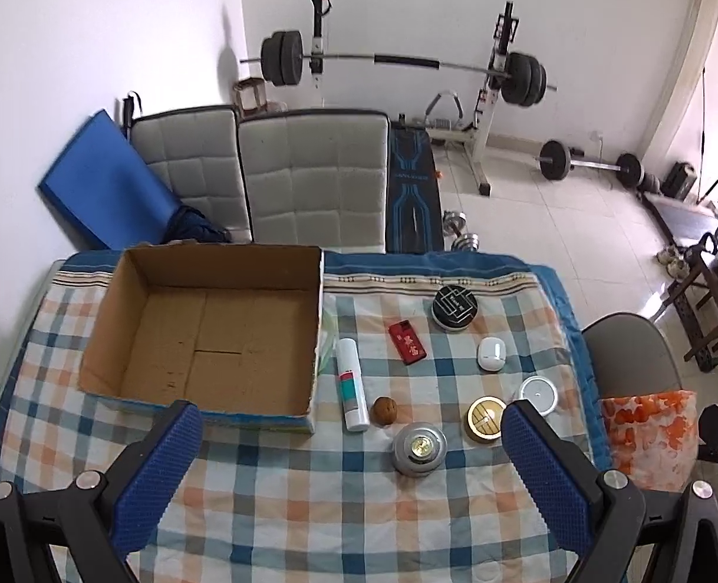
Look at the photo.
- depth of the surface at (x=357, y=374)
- roughly 55.8 cm
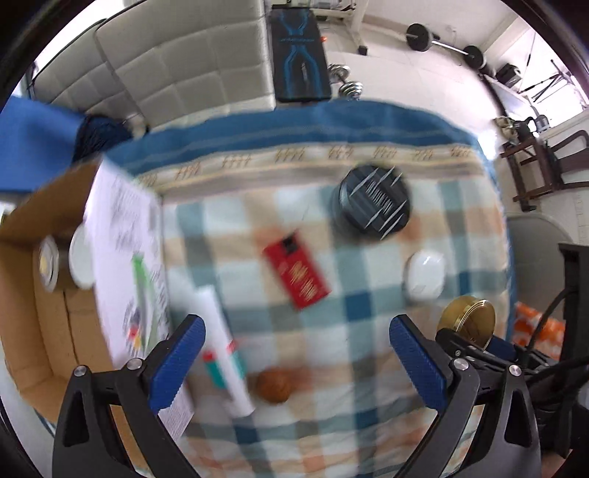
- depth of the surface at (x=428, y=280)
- roughly 20.3 cm
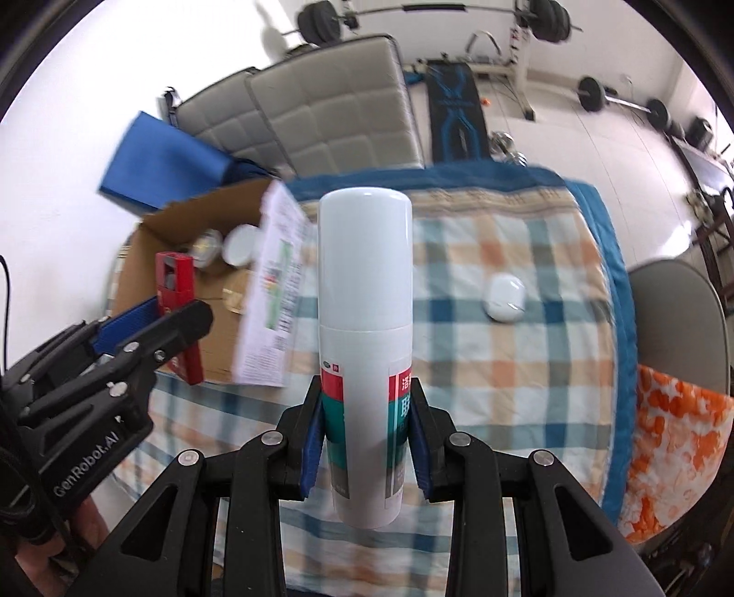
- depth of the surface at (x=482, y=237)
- roughly 31.9 cm
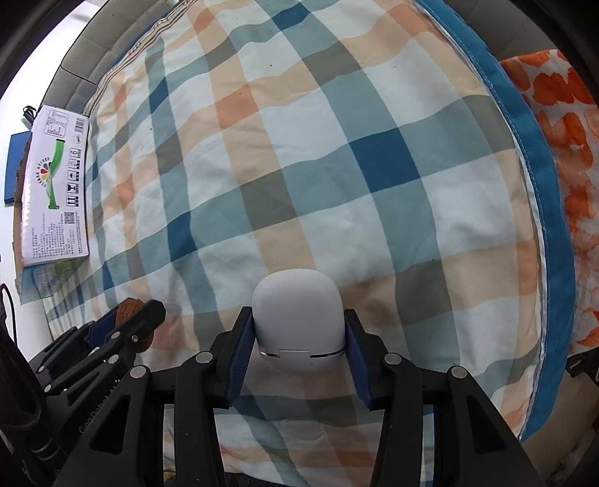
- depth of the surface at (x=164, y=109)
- roughly 15.1 cm
